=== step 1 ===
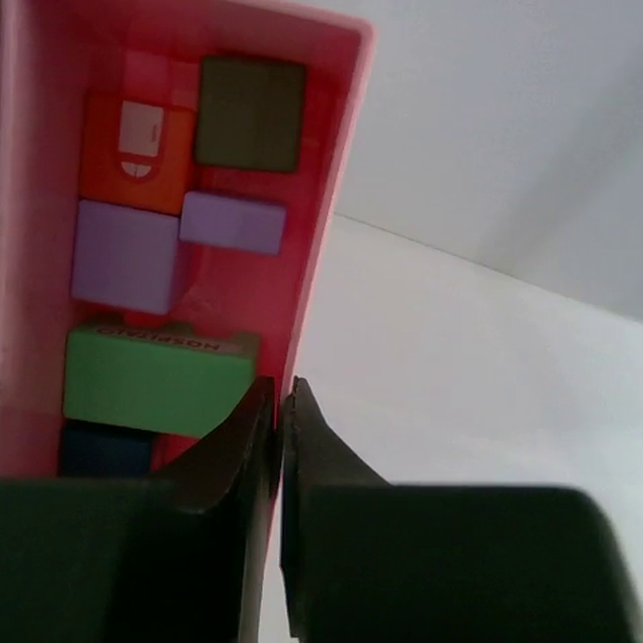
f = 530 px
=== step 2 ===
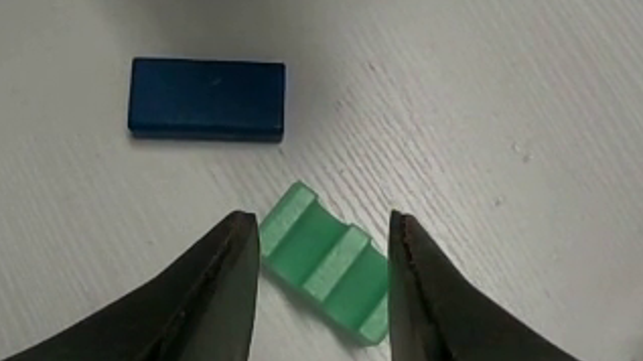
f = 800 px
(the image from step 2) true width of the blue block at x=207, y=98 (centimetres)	3.1
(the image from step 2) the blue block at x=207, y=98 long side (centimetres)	5.9
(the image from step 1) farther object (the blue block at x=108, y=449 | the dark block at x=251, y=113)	blue block
